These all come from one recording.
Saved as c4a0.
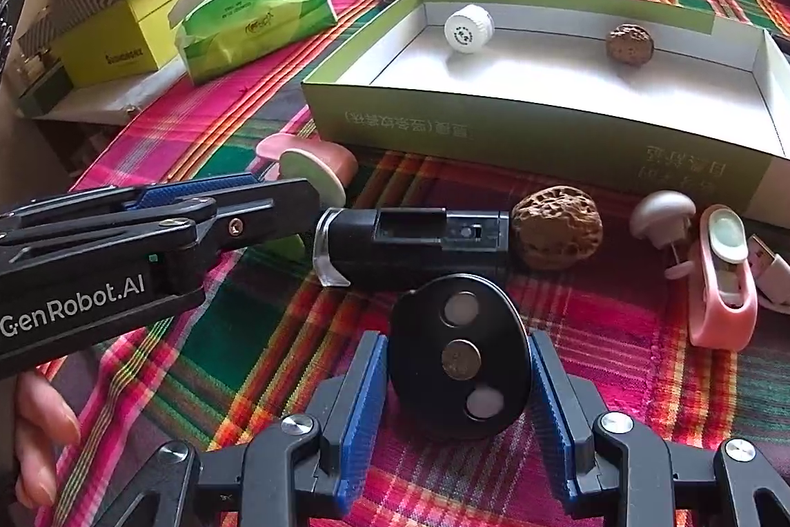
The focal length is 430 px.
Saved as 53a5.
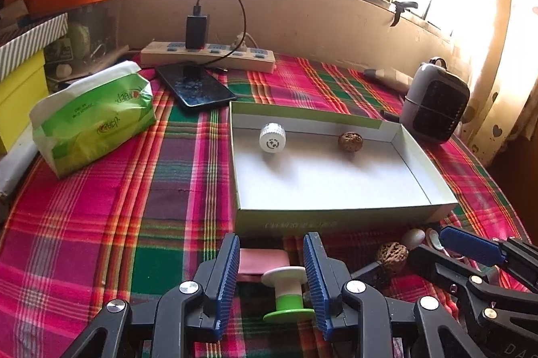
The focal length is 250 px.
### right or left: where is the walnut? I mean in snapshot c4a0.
right

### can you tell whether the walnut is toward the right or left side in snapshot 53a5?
right

